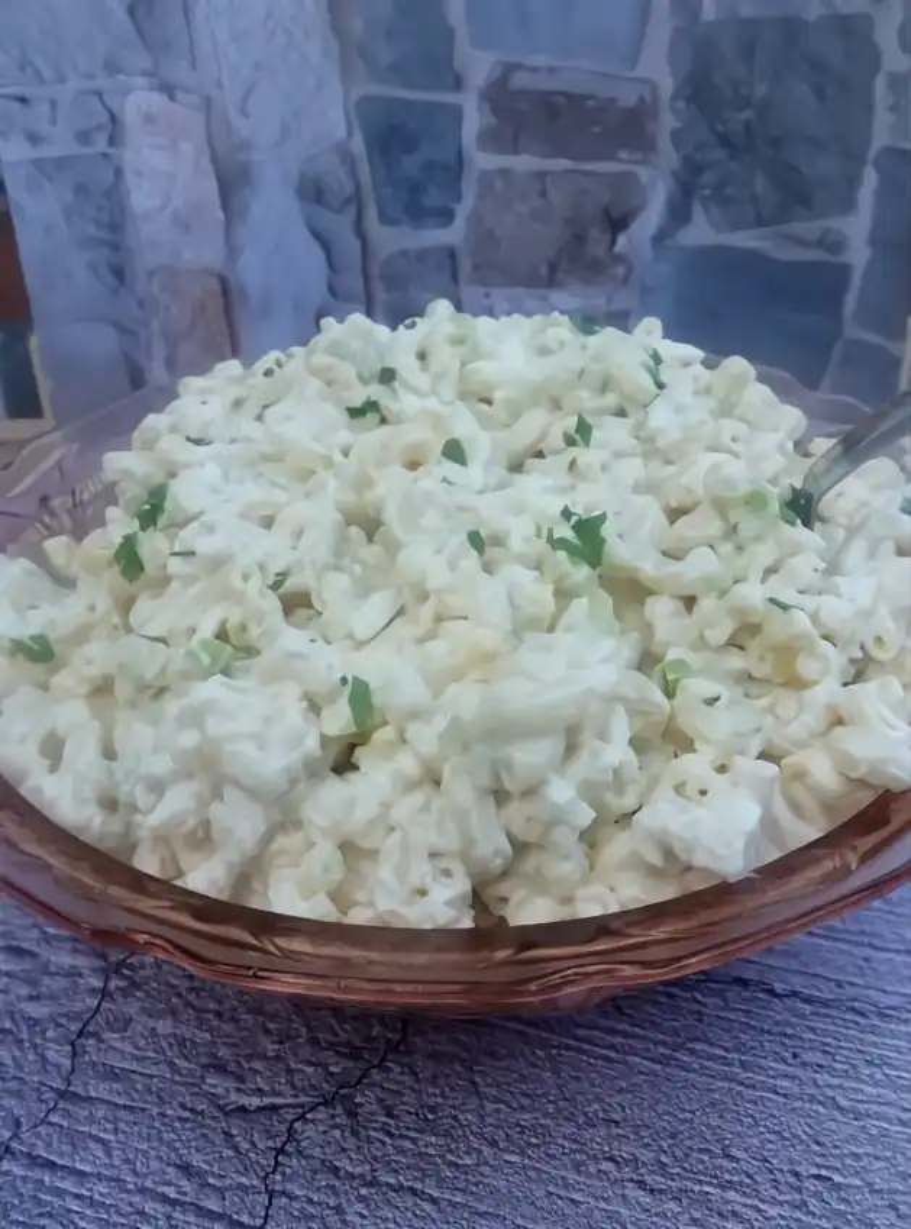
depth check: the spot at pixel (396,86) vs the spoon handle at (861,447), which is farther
Probably the spot at pixel (396,86).
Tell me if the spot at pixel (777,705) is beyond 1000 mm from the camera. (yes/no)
No.
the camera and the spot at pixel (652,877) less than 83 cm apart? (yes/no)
Yes.
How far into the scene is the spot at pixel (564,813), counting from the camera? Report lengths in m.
0.496 m.
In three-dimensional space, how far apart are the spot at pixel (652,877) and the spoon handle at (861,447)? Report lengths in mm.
Estimated: 152 mm.
